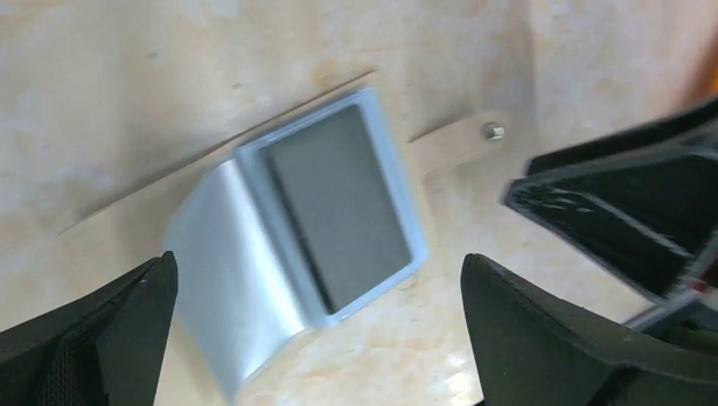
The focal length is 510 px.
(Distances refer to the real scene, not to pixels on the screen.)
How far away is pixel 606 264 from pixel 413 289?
0.095 m

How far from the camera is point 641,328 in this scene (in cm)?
39.7

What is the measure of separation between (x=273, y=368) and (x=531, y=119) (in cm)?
20.2

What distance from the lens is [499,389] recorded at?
12.1cm

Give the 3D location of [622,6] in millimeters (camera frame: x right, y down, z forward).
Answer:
(167, -125, 333)

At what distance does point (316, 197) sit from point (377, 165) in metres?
0.036

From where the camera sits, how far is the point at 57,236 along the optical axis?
181 millimetres

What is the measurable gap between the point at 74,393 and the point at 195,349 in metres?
0.138

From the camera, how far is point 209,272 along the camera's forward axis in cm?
21.4

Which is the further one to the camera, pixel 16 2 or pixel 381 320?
pixel 381 320

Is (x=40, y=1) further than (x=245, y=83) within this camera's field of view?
No

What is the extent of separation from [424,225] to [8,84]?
0.198m

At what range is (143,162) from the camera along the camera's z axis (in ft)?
0.635

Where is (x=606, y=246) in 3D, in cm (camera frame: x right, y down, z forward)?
(10.7, 1.9, 22.9)

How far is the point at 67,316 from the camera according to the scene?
0.092 m

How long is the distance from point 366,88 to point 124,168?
0.116 meters

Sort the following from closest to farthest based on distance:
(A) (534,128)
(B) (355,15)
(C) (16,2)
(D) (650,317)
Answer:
(C) (16,2)
(B) (355,15)
(A) (534,128)
(D) (650,317)

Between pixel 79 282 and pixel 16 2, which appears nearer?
pixel 16 2

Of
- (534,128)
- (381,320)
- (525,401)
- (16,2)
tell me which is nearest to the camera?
(525,401)

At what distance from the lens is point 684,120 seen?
23.1cm

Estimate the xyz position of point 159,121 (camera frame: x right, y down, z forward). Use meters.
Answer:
(-0.080, -0.032, 0.194)

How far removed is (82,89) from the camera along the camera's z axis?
17.8 centimetres

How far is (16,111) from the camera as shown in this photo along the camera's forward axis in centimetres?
16.8
